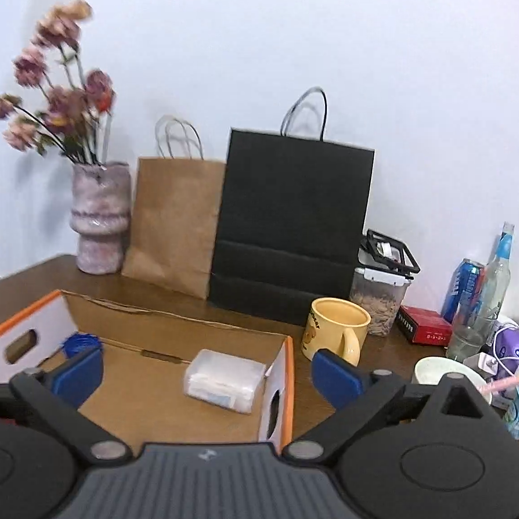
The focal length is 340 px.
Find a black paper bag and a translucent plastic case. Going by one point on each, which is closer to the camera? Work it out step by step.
Black paper bag: pixel (291, 231), depth ≈ 54.8 cm
Translucent plastic case: pixel (224, 380), depth ≈ 36.7 cm
Compare the depths: 36.7 < 54.8
Answer: translucent plastic case
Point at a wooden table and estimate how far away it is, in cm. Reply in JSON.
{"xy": [310, 407], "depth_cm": 37.7}
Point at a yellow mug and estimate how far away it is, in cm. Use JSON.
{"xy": [336, 328], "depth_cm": 43.7}
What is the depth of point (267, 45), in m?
0.552
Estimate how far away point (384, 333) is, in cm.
55.8
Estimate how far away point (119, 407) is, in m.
0.344
